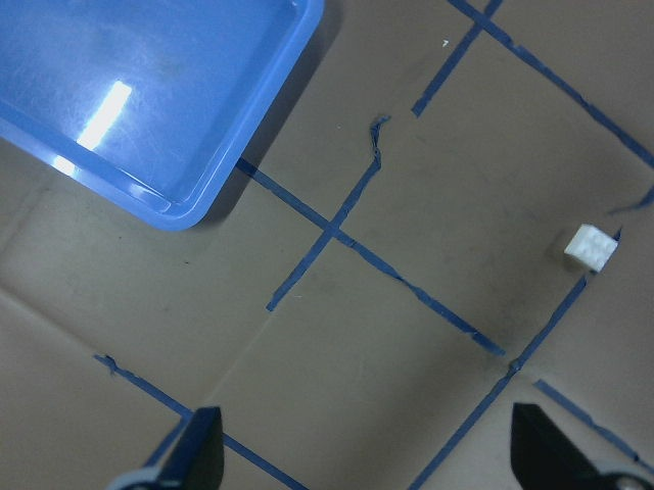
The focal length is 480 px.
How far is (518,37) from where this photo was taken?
442 mm

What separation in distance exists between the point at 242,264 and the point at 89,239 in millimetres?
148

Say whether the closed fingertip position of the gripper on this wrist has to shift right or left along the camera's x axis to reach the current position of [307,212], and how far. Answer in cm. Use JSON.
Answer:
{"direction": "left", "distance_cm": 3.3}

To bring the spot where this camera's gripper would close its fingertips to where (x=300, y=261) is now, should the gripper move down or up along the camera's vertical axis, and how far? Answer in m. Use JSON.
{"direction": "up", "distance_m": 0.041}

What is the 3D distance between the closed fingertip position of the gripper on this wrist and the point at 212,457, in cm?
5.2

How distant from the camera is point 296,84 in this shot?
44.3 cm

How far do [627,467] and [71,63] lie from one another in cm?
69.3

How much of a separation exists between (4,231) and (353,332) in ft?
1.150

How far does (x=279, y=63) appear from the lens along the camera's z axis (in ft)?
1.352

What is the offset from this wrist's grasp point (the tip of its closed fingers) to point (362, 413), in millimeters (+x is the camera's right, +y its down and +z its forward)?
(22, 116, 328)

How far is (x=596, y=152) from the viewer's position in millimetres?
459

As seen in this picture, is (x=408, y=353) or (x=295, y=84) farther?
(x=408, y=353)

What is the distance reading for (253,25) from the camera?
0.435m

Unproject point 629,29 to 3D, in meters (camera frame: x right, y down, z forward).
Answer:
(0.283, -0.204, 0.444)

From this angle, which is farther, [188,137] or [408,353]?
[408,353]

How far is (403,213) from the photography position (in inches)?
18.17

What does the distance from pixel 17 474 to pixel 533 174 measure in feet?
1.977

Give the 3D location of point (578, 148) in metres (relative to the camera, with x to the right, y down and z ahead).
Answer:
(0.241, -0.093, 0.458)

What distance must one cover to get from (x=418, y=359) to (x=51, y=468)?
392mm

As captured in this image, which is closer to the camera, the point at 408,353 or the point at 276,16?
the point at 276,16

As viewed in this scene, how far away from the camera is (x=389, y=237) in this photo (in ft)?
1.523

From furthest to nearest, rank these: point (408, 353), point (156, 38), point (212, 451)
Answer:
point (408, 353), point (156, 38), point (212, 451)

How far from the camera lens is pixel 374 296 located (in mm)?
472

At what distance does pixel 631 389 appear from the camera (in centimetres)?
49.5

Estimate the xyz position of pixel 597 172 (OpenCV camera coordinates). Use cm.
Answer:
(26.1, -7.1, 46.2)

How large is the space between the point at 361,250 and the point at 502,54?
0.743 feet

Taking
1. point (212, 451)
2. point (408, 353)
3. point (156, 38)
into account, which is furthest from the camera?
point (408, 353)
